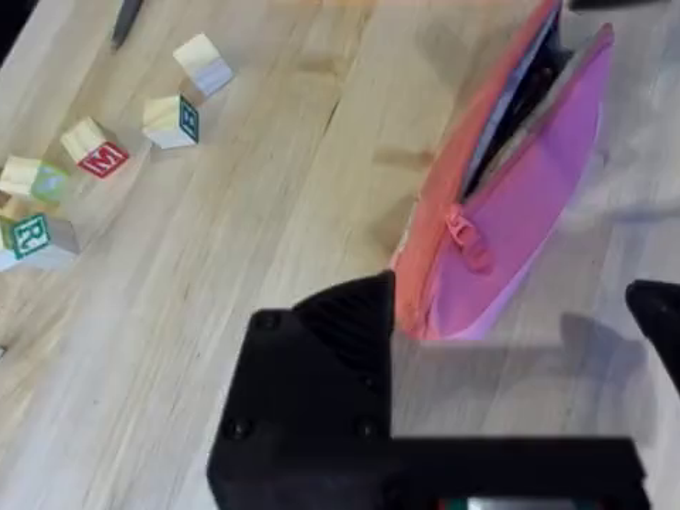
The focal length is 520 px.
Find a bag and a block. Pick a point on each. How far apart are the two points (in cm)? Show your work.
Bag: at (502, 182), depth ≈ 28.6 cm
Block: at (98, 156), depth ≈ 40.6 cm
Gap across the image ≈ 29.5 cm
Depth gap = 40.6 − 28.6 = 12.0 cm
Distance = √(gap across the image² + depth gap²) = √(29.5² + 12.0²) = 31.8 cm
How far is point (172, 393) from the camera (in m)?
0.369
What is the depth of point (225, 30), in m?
0.449
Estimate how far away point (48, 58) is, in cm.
46.6
